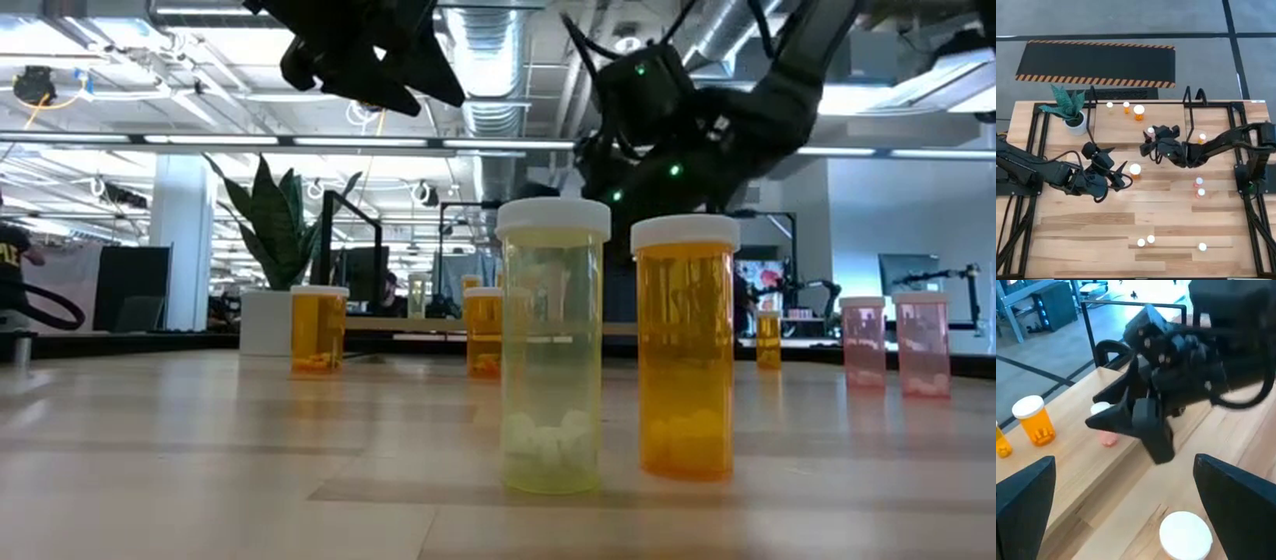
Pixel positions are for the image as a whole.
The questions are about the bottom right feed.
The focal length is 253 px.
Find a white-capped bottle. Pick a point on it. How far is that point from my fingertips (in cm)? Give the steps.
Where the fingertips would meet: at (1124, 466), depth ≈ 11.0 cm
White-capped bottle: at (1184, 535), depth ≈ 22.5 cm
Ahead = object depth − fingertip depth = 22.5 − 11.0 = 11.5 cm
Right of the fingertips ≈ 6.5 cm
Down from the fingertips ≈ 8.3 cm
Straight-line distance = √(ahead² + right² + down²) = √(11.5² + 6.5² + 8.3²) = 15.6 cm
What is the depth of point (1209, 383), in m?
0.235
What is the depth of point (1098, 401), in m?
0.335
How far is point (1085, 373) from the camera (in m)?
2.391
